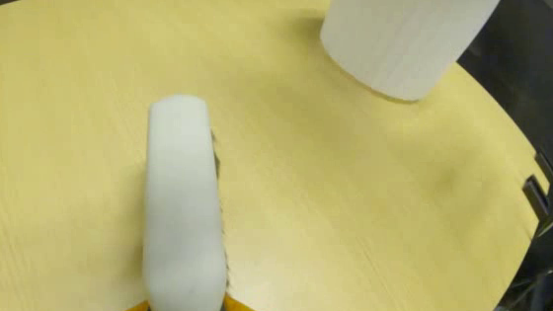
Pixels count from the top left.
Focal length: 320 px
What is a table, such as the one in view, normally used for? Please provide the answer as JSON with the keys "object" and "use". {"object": "table", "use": "supporting objects on a flat surface"}
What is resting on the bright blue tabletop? The tabletop is not bright blue but a pale yellow, and a white, rounded container is on it.
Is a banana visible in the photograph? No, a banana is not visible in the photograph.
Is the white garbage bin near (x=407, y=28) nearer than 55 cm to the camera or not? Yes.
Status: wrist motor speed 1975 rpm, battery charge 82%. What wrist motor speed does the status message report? 1975 rpm
